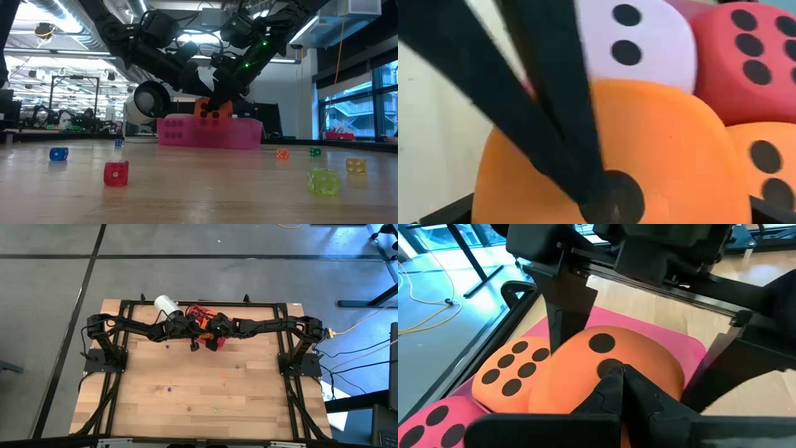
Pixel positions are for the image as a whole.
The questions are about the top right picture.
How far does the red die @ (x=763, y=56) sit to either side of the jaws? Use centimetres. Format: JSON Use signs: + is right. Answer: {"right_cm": 9.3}
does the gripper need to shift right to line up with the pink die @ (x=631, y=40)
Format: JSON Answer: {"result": true}
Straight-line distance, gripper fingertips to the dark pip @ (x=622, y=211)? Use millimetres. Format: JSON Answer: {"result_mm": 34}
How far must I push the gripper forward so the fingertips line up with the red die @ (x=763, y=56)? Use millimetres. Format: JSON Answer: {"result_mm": 73}
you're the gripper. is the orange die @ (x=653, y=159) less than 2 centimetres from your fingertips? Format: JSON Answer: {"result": false}
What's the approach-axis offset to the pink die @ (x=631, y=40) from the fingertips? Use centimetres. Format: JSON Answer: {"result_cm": 6.1}
